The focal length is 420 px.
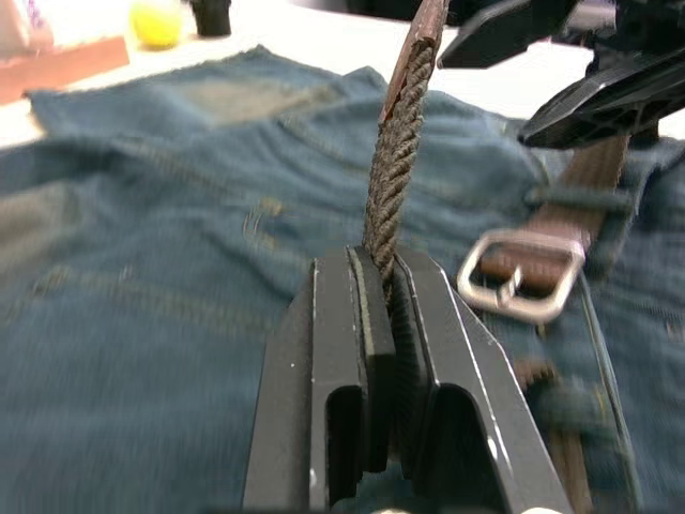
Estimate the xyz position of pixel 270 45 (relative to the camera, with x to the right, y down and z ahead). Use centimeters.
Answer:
(-9.9, -30.3, 61.5)

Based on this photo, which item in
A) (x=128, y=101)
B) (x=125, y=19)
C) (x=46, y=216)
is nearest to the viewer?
(x=46, y=216)

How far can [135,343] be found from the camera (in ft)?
0.61

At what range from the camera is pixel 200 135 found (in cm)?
31.9

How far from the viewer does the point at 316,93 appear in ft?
1.40

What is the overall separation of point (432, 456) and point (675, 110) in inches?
7.77

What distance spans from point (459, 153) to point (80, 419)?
0.929 ft

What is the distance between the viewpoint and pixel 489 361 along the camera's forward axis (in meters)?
0.06

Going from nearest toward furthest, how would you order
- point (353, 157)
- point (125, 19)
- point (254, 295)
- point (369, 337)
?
point (369, 337)
point (254, 295)
point (353, 157)
point (125, 19)

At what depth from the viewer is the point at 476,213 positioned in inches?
9.95

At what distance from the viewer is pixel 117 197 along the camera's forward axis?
26.3 centimetres

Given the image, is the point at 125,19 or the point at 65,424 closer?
the point at 65,424

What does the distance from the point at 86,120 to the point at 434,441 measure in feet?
1.35

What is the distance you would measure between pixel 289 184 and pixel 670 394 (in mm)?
218

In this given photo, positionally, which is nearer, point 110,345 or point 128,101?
point 110,345

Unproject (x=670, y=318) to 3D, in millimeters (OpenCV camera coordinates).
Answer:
(145, 29, 179)

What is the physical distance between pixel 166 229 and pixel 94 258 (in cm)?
4.0

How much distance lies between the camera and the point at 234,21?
2.407 feet

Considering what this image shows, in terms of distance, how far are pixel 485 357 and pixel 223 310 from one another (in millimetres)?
155

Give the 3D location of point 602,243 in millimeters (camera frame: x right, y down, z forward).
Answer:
(132, -4, 207)

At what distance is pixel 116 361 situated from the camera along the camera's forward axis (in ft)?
0.58

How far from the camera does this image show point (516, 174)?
28.2cm

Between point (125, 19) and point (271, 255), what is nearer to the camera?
point (271, 255)
